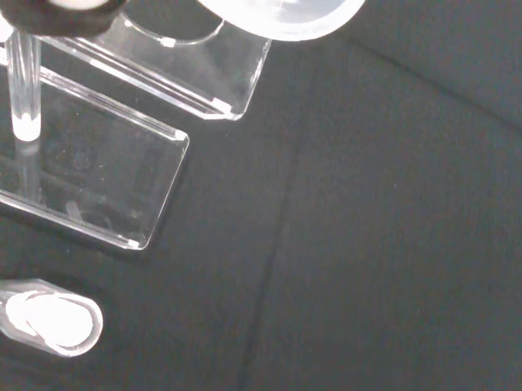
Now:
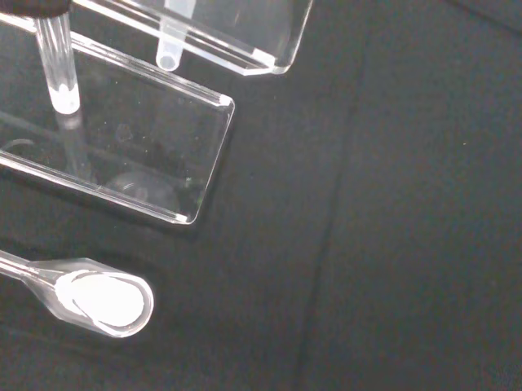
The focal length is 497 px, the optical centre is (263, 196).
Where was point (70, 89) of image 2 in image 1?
[33, 118]
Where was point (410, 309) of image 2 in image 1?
[344, 334]
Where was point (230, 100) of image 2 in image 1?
[185, 135]
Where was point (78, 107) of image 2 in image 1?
[38, 135]
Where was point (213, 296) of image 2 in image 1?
[160, 319]
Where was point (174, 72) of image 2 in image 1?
[134, 107]
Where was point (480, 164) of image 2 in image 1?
[409, 204]
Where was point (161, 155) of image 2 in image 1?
[117, 184]
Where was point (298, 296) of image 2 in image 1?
[242, 320]
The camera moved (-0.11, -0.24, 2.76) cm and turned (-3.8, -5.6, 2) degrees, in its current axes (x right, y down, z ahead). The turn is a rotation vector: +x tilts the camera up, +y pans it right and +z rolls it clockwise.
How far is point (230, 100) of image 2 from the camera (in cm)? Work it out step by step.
In image 1: (185, 135)
Lens distortion: small
Corrected for the turn = (185, 135) rotated by (3.8, 5.6, -2) degrees = (231, 104)
Parallax in y = 104 - 100 = 4 px, too small to triangulate
Depth by eye ≈ 35.5 cm
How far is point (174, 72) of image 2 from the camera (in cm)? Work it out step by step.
In image 1: (134, 107)
Lens distortion: small
Corrected for the turn = (134, 107) rotated by (3.8, 5.6, -2) degrees = (180, 78)
Parallax in x = 180 - 174 = 6 px, too small to triangulate
Depth by eye ≈ 34.7 cm
